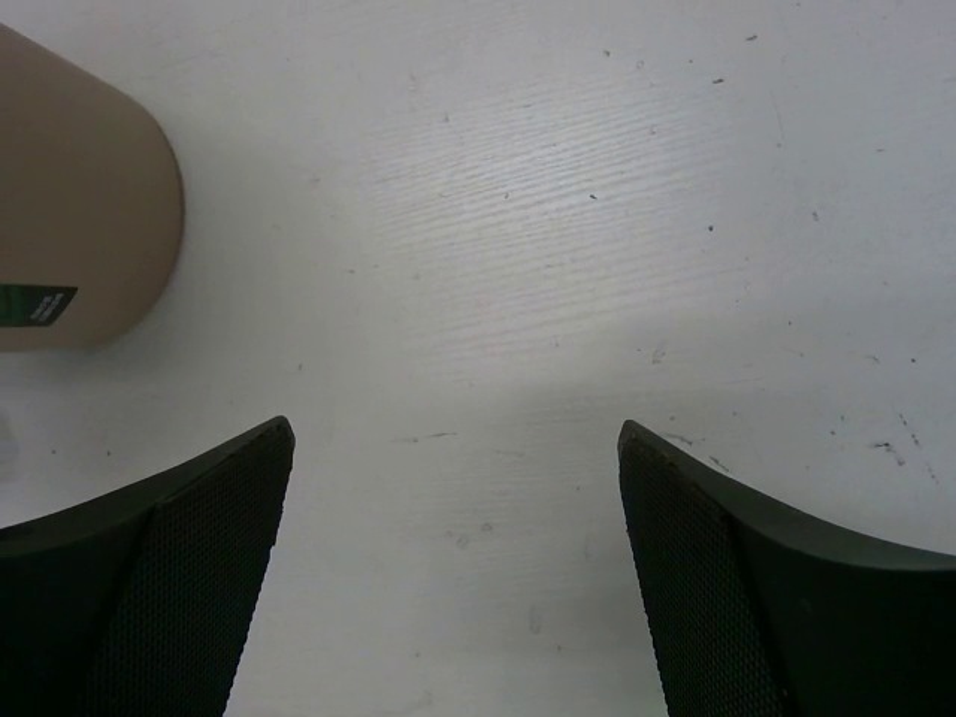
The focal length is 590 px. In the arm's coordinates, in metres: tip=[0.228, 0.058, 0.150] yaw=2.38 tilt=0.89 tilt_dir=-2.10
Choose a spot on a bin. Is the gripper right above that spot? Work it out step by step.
Bin: at (76, 209)
Where the gripper would land: (543, 395)
Error right in the image ≈ -0.195 m
Error up in the image ≈ 0.081 m
Image right, in the arm's axes = (cos(yaw), sin(yaw)) = (cos(2.38), sin(2.38)) = (-0.724, 0.690)
Image up, in the arm's axes = (-sin(yaw), cos(yaw)) = (-0.690, -0.724)
Move = error right · image right + error up · image up = -0.195 · (-0.724, 0.690) + 0.081 · (-0.690, -0.724) = (0.085, -0.193) m
Goal = tip + move = (0.228, 0.058) + (0.085, -0.193) = (0.313, -0.135) m
Length of the move = √(0.085² + (-0.193)²) = 0.211 m
Lined up (within 0.02 m)? 0.211 ≥ 0.02, so no
